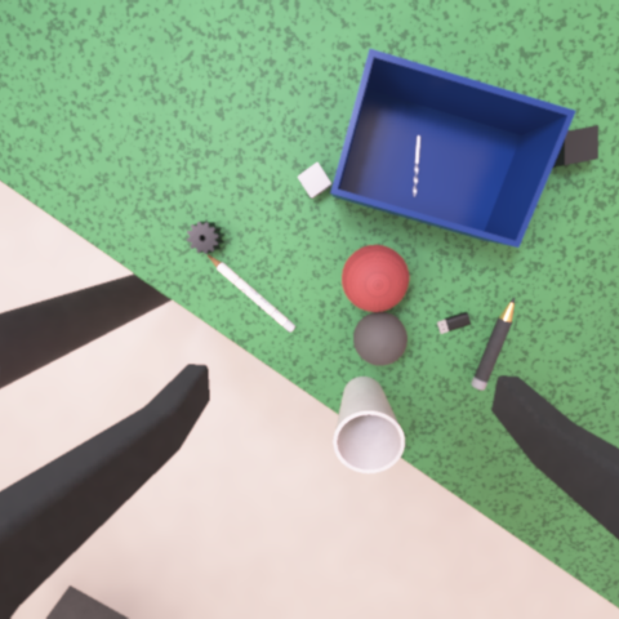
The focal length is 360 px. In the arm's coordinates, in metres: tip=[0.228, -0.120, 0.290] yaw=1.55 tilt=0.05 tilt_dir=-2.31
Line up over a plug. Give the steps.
Plug: at (454, 323)
Going straight down, the gripper lands at: (345, 277)
Gap right in the image ~ 0.120 m
Gap up in the image ~ -0.053 m
Image right, in the arm's axes = (cos(yaw), sin(yaw)) = (cos(1.55), sin(1.55)) = (0.021, 1.000)
Image up, in the arm's axes = (-sin(yaw), cos(yaw)) = (-1.000, 0.021)
Move = gap right * image right + gap up * image up = 0.120 * (0.021, 1.000) + (-0.053) * (-1.000, 0.021) = (0.056, 0.119) m
New position = tip + move = (0.228, -0.120) + (0.056, 0.119) = (0.284, -0.001) m
Distance to move = sqrt(0.056**2 + 0.119**2) = 0.132 m
Lined up before the move (within 0.02 m)? 0.132 >= 0.02, so no
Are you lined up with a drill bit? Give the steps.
Drill bit: at (417, 163)
Going straight down, the gripper lands at: (345, 277)
Gap right in the image ~ 0.065 m
Gap up in the image ~ 0.108 m
Image right, in the arm's axes = (cos(yaw), sin(yaw)) = (cos(1.55), sin(1.55)) = (0.021, 1.000)
Image up, in the arm's axes = (-sin(yaw), cos(yaw)) = (-1.000, 0.021)
Move = gap right * image right + gap up * image up = 0.065 * (0.021, 1.000) + 0.108 * (-1.000, 0.021) = (-0.107, 0.067) m
New position = tip + move = (0.228, -0.120) + (-0.107, 0.067) = (0.121, -0.053) m
Distance to move = sqrt((-0.107)**2 + 0.067**2) = 0.126 m
Lined up (within 0.02 m)? 0.126 >= 0.02, so no
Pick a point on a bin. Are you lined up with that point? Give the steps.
Bin: at (459, 155)
Going straight down, the gripper lands at: (345, 277)
Gap right in the image ~ 0.106 m
Gap up in the image ~ 0.117 m
Image right, in the arm's axes = (cos(yaw), sin(yaw)) = (cos(1.55), sin(1.55)) = (0.021, 1.000)
Image up, in the arm's axes = (-sin(yaw), cos(yaw)) = (-1.000, 0.021)
Move = gap right * image right + gap up * image up = 0.106 * (0.021, 1.000) + 0.117 * (-1.000, 0.021) = (-0.115, 0.108) m
New position = tip + move = (0.228, -0.120) + (-0.115, 0.108) = (0.113, -0.012) m
Distance to move = sqrt((-0.115)**2 + 0.108**2) = 0.158 m
Lined up (within 0.02 m)? 0.158 >= 0.02, so no
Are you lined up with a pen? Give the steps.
Pen: at (253, 294)
Going straight down, the gripper lands at: (345, 277)
Gap right in the image ~ -0.099 m
Gap up in the image ~ -0.031 m
Image right, in the arm's axes = (cos(yaw), sin(yaw)) = (cos(1.55), sin(1.55)) = (0.021, 1.000)
Image up, in the arm's axes = (-sin(yaw), cos(yaw)) = (-1.000, 0.021)
Move = gap right * image right + gap up * image up = -0.099 * (0.021, 1.000) + (-0.031) * (-1.000, 0.021) = (0.029, -0.100) m
New position = tip + move = (0.228, -0.120) + (0.029, -0.100) = (0.257, -0.220) m
Distance to move = sqrt(0.029**2 + (-0.100)**2) = 0.104 m
Lined up (within 0.02 m)? 0.104 >= 0.02, so no
